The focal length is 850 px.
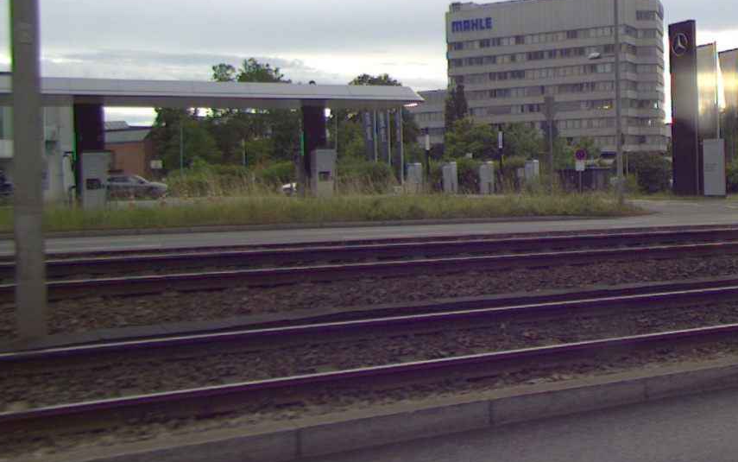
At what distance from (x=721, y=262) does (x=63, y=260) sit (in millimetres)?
7719

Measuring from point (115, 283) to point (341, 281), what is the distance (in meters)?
2.09

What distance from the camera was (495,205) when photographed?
2459 centimetres

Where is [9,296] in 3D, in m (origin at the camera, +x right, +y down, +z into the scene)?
(-2.74, 0.46, 7.45)

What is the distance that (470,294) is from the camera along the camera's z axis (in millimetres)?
8647

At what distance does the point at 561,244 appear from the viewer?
39.1 feet

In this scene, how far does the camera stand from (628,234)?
1264 cm

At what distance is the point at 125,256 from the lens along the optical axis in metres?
10.3

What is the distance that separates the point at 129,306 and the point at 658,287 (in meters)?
5.12

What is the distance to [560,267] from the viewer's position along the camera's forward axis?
9837mm

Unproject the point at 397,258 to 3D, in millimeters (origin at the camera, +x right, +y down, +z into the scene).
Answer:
(347, 295, 9783)

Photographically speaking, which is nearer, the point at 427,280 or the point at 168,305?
the point at 168,305

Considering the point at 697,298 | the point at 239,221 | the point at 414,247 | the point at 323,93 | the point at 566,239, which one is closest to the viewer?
the point at 697,298

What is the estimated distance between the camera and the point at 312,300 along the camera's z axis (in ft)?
27.6

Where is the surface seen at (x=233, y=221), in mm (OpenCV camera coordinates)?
(-3131, -263, 21659)

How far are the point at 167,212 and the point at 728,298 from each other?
51.2 ft

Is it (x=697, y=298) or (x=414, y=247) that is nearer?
(x=697, y=298)

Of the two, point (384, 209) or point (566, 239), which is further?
point (384, 209)

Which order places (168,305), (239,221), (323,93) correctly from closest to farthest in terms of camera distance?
(168,305), (239,221), (323,93)

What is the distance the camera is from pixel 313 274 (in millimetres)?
9469

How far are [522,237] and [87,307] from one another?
6038 millimetres

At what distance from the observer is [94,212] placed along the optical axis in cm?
2115

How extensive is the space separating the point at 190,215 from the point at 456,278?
13727 mm
